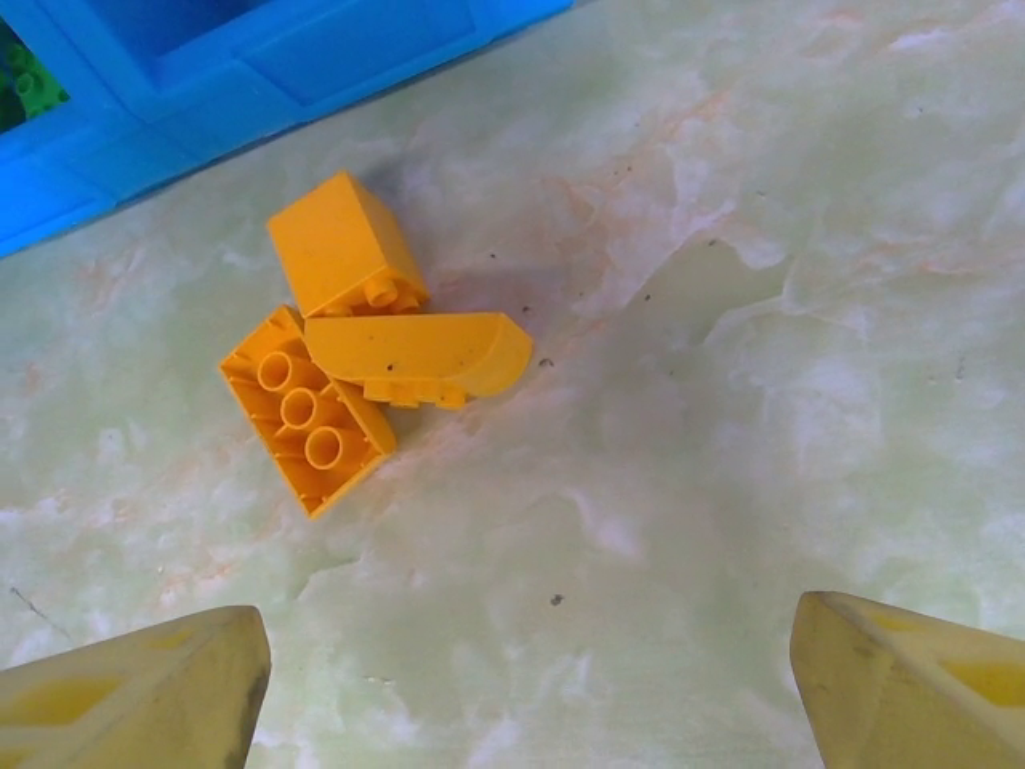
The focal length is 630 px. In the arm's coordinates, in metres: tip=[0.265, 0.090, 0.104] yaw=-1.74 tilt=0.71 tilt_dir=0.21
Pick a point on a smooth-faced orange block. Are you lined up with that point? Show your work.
Smooth-faced orange block: pixel (340, 241)
Spot straight below the gripper: (626, 575)
Gap right in the picture ≈ -0.076 m
Gap up in the picture ≈ 0.101 m
Picture right, in the arm's axes = (cos(yaw), sin(yaw)) = (cos(-1.74), sin(-1.74)) = (-0.168, -0.986)
Picture up, in the arm's axes = (-sin(yaw), cos(yaw)) = (0.986, -0.168)
Move = gap right · picture right + gap up · picture up = -0.076 · (-0.168, -0.986) + 0.101 · (0.986, -0.168) = (0.112, 0.058) m
Goal = tip + move = (0.265, 0.090) + (0.112, 0.058) = (0.377, 0.148) m
Distance to move = √(0.112² + 0.058²) = 0.126 m
Lined up (within 0.02 m)? 0.126 ≥ 0.02, so no
